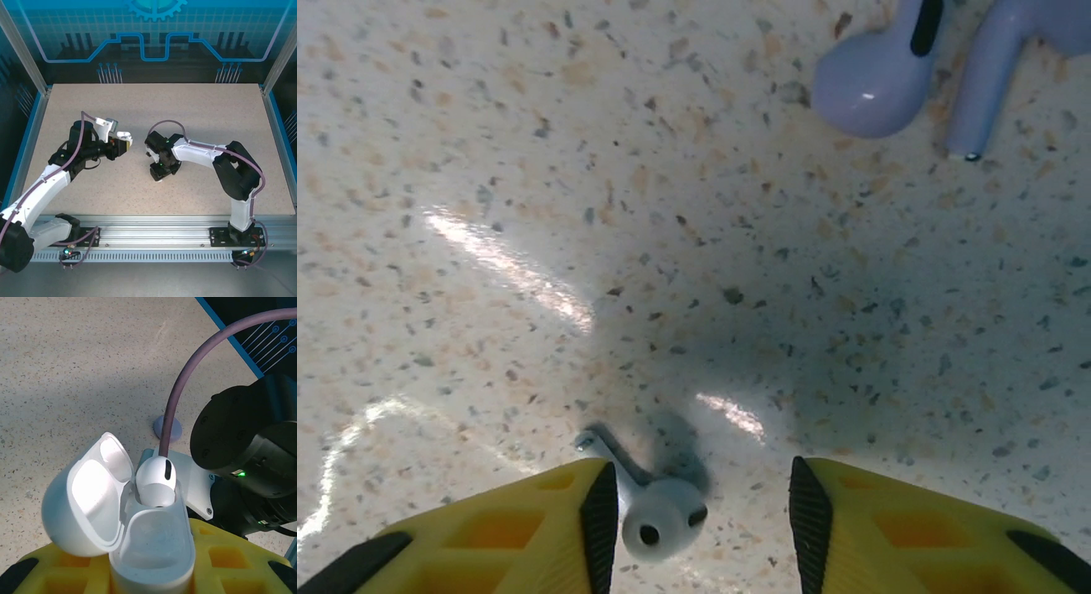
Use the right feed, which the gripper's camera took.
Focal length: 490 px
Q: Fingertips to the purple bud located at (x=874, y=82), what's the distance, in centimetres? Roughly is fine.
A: ~7 centimetres
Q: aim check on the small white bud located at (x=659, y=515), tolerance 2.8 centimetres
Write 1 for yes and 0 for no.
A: 1
